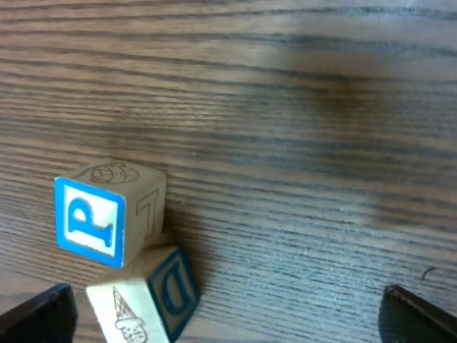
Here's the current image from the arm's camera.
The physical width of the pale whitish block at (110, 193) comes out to 41 millimeters.
